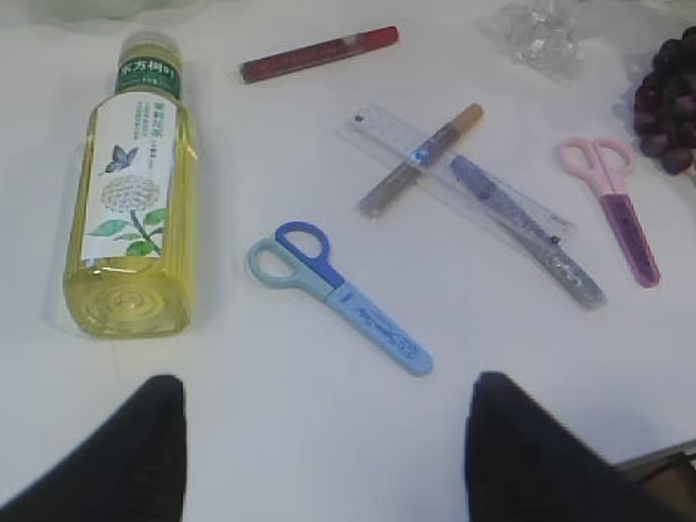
- gripper advance to level with the scissors at pixel (314, 274): 11.1 inches.
- the bottle at pixel (131, 247) left-right relation to gripper: Left.
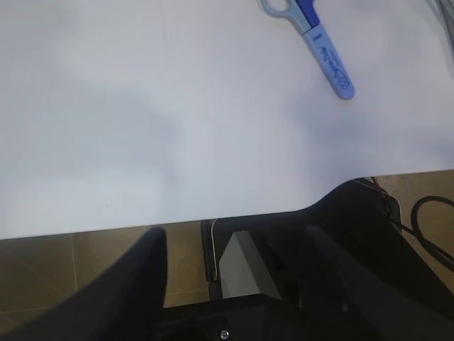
- gripper advance to level with the scissors at pixel (300, 12): 8.7 inches.
- the scissors at pixel (300, 12) left-right relation to gripper: Right.
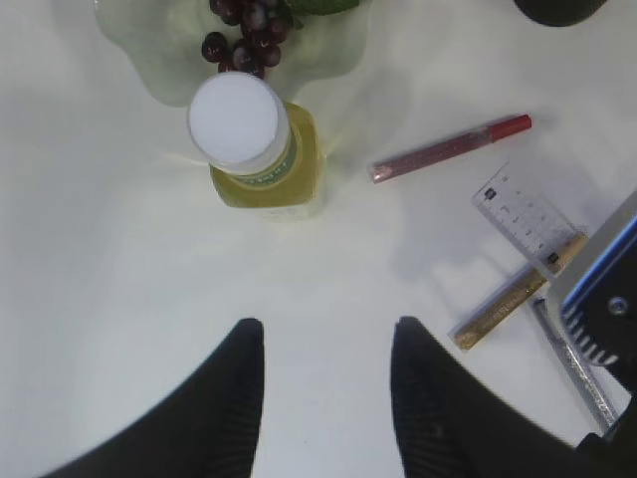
- gripper advance to level with the grape at pixel (215, 44): 11.9 inches.
- the grape at pixel (215, 44) left-right relation to gripper: Left.
